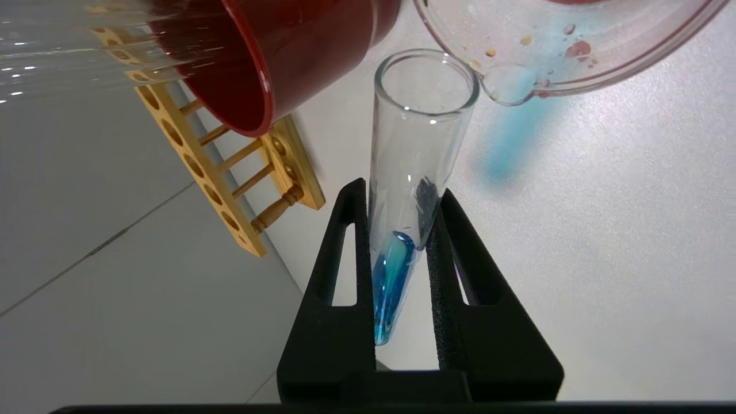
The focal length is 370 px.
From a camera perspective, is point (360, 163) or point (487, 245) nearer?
point (487, 245)

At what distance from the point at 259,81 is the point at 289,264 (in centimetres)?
50.1

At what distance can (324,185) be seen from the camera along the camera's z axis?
0.36 meters

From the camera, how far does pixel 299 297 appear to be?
729 millimetres

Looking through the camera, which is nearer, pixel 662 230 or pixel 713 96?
pixel 713 96

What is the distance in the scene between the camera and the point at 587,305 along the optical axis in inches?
8.87

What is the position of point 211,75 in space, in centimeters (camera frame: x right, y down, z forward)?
(-7.5, -6.3, 18.0)

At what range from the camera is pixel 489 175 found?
0.21 metres

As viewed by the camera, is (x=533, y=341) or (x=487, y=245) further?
(x=487, y=245)

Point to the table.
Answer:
(604,230)

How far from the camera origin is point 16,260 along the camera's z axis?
386mm

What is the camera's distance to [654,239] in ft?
0.56

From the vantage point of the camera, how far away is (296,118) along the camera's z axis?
315 mm

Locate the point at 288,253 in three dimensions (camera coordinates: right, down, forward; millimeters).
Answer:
(-123, 80, 607)

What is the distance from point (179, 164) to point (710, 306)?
52.3cm

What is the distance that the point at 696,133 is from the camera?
13.4 centimetres

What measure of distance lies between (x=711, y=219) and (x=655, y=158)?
0.03 metres

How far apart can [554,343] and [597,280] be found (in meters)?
0.09
